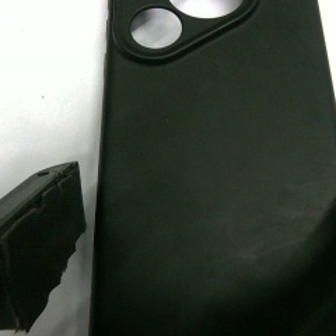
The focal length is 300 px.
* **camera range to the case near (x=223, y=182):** 84 mm
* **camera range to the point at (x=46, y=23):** 120 mm
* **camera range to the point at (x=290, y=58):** 98 mm
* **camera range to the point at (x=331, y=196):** 80 mm
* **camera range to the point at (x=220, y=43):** 96 mm
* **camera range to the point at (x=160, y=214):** 83 mm
